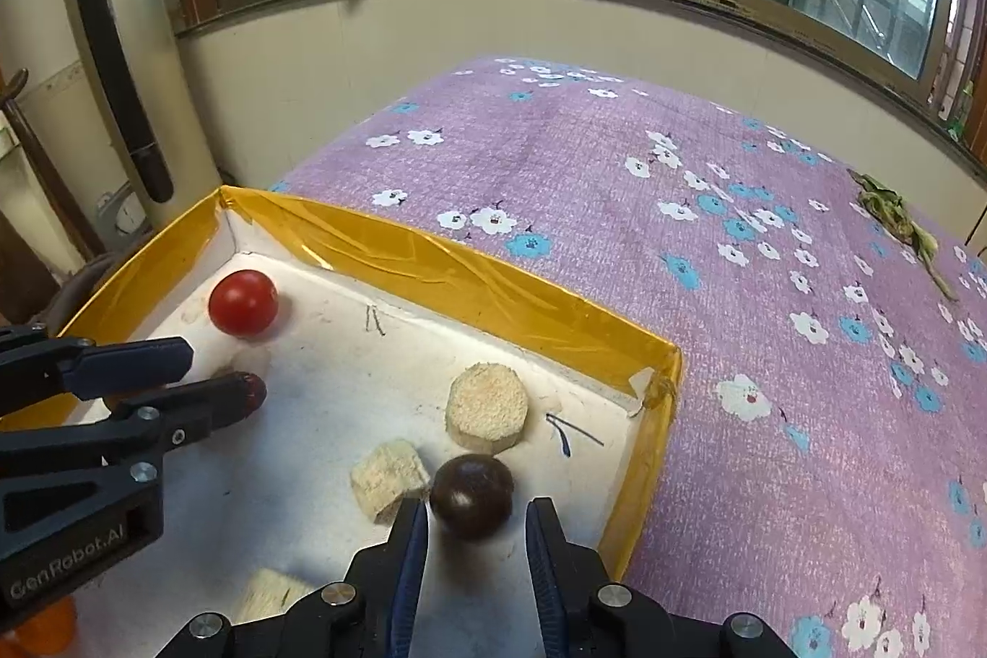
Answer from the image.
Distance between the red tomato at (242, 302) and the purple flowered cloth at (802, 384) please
Roughly 25.5 cm in a straight line.

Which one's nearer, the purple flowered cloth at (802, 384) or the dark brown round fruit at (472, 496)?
I'd say the dark brown round fruit.

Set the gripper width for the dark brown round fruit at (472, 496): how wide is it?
Somewhere near 2.6 cm.

